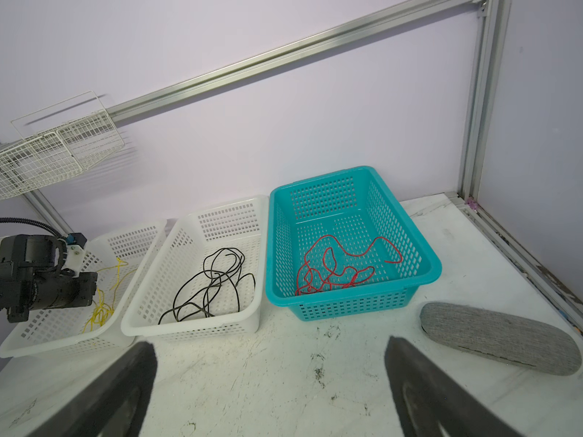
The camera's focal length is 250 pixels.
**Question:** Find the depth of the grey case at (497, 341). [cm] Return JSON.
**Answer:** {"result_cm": 35.6}

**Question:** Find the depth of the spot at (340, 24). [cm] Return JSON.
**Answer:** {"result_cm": 47.4}

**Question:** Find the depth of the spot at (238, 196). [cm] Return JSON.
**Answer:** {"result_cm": 68.7}

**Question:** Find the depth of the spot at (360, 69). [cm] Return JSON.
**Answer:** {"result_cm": 52.1}

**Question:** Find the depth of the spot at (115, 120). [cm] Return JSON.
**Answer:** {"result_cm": 53.7}

